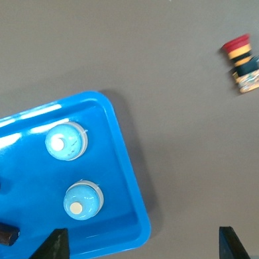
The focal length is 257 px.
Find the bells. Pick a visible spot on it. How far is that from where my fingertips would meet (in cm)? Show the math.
Where the fingertips would meet: pixel (143, 232), depth ≈ 16.4 cm
Bells: pixel (67, 142), depth ≈ 39.0 cm
Ahead = object depth - fingertip depth = 39.0 - 16.4 = 22.6 cm
Right of the fingertips ≈ -13.1 cm
Down from the fingertips ≈ -5.4 cm
Total distance = sqrt(ahead^2 + right^2 + down^2) = sqrt(22.6^2 + (-13.1)^2 + (-5.4)^2) = 26.7 cm
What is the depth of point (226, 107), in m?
0.402
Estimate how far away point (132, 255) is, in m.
0.455
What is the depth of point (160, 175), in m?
0.428
